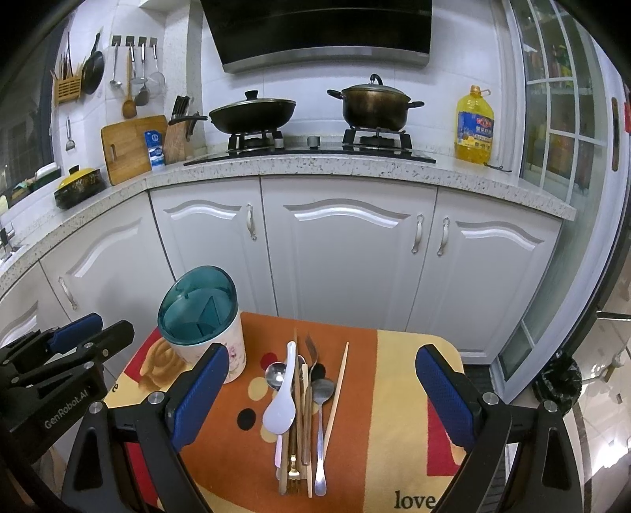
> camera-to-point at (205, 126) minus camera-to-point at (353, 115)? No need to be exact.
about 36 cm
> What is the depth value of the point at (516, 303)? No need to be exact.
about 62 cm
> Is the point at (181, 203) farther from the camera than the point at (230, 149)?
no
